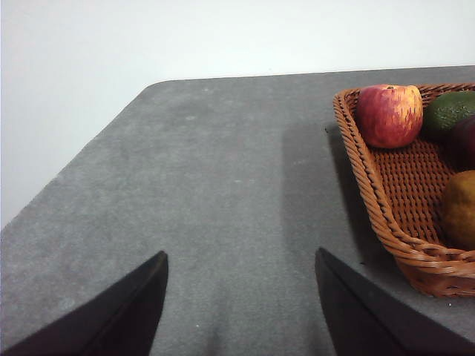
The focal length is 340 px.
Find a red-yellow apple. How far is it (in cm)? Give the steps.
Position in the image: (388, 109)
Endpoints: (389, 84), (389, 147)
Apparent span = 147 - 84 = 63 px
True span ~ 6.8 cm
Depth = focal length * true span / apparent span = 340 * 6.8 / 63 = 36.7 cm
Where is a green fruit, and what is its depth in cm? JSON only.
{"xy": [453, 107], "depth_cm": 36.3}
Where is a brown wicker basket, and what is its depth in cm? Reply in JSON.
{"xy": [401, 181], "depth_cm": 33.6}
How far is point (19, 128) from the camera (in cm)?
79.2
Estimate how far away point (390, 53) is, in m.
0.677
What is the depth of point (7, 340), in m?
0.231
